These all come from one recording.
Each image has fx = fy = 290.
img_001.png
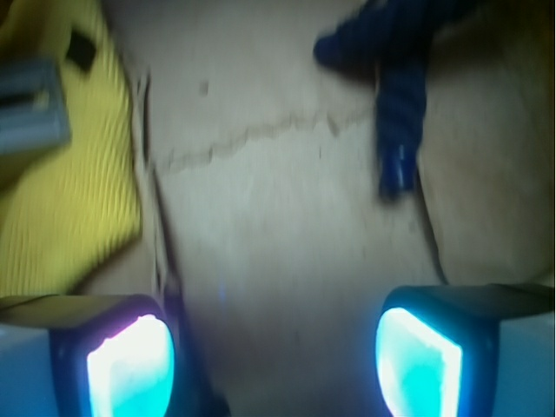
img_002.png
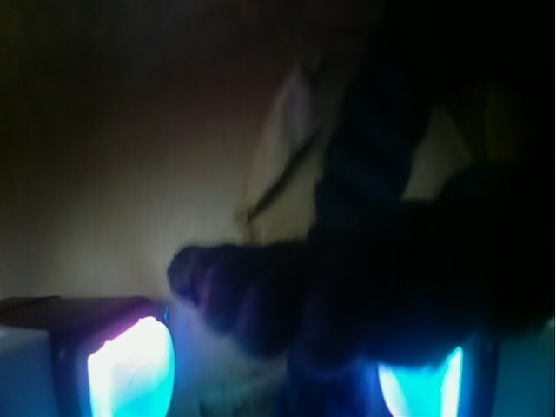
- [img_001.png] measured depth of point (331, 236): 12.9cm
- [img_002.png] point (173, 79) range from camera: 9.1cm
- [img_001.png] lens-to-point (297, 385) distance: 11.7cm
